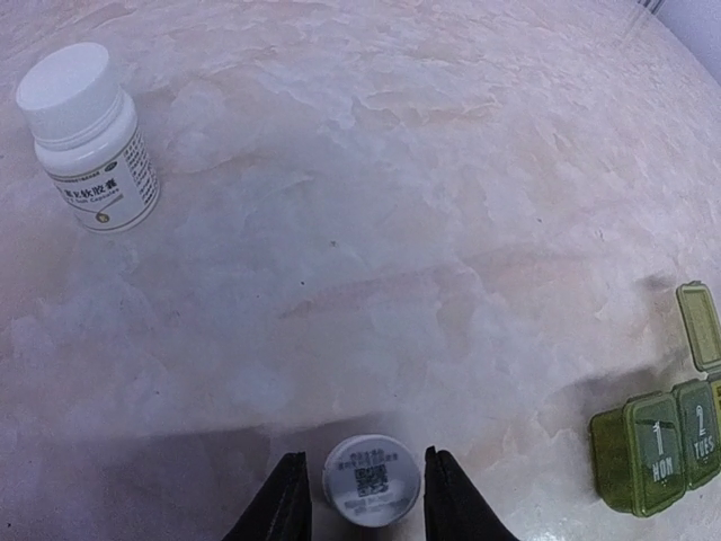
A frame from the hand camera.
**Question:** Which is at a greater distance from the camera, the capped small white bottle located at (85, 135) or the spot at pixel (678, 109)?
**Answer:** The spot at pixel (678, 109) is more distant.

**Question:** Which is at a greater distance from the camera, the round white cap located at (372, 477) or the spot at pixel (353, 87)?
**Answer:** The spot at pixel (353, 87) is more distant.

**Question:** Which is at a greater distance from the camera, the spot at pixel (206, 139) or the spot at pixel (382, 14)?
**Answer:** The spot at pixel (382, 14) is more distant.

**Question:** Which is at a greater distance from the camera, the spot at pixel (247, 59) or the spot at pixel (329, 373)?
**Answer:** The spot at pixel (247, 59) is more distant.

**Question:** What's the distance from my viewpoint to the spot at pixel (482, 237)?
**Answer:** It's roughly 5.8 inches from the lens.

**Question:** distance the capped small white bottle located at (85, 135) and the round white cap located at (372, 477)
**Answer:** Just about 4.6 inches.

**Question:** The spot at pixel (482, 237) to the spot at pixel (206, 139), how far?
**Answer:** It comes to 4.5 inches.

